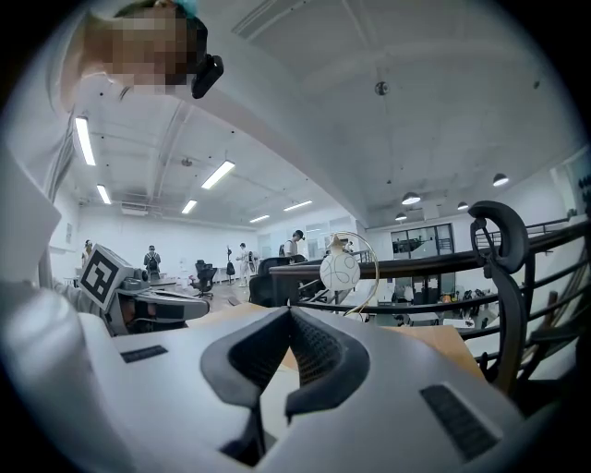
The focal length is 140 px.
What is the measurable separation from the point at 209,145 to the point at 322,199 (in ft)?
13.38

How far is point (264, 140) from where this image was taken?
45.13 inches

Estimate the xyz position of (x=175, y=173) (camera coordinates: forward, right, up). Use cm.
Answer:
(288.7, -319.5, 175.3)

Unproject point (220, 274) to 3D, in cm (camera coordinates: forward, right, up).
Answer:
(507.9, -295.2, -146.0)

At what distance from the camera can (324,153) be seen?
1.99 m

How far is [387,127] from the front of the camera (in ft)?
6.90

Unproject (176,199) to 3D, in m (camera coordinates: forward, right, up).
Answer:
(4.023, -4.204, 1.399)

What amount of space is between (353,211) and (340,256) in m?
3.72

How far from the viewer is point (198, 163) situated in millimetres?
2828

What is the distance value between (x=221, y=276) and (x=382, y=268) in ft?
19.03

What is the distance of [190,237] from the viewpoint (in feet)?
15.35

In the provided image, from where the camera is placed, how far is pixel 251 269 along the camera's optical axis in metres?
4.97

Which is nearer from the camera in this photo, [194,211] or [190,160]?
[190,160]

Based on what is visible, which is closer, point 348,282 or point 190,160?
point 348,282

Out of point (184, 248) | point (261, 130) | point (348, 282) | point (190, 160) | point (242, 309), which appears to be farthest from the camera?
point (184, 248)

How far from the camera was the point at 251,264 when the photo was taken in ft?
16.43

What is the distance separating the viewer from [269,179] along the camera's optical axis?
13.539 ft

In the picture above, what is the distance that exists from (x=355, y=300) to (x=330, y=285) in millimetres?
2427

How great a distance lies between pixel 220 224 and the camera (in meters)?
5.37

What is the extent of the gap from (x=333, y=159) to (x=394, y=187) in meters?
3.07

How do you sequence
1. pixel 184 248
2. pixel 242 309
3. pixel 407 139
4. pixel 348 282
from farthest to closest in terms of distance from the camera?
pixel 184 248
pixel 407 139
pixel 242 309
pixel 348 282

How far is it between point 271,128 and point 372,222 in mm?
6307

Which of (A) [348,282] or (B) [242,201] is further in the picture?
(B) [242,201]
